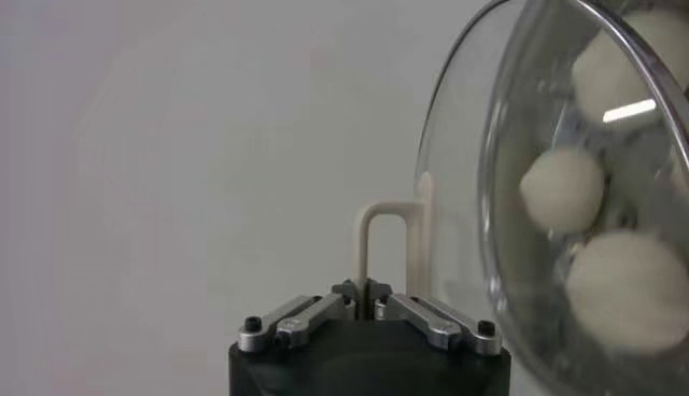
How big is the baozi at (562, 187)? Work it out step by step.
Actual span ≈ 7.5 cm
Edge pixels: (550, 150), (578, 232)
Apparent span = √((578 − 550)² + (232 − 150)²) = 87 px
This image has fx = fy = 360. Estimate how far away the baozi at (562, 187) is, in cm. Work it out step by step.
Distance from the camera = focal length × actual span ÷ apparent span = 360 × 7.5 ÷ 87 = 31.0 cm
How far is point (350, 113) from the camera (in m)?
0.526
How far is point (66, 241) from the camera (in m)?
0.500
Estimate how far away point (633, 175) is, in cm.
26.6
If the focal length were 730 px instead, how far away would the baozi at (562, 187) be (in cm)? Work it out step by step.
Distance from the camera = focal length × actual span ÷ apparent span = 730 × 7.5 ÷ 87 = 62.9 cm
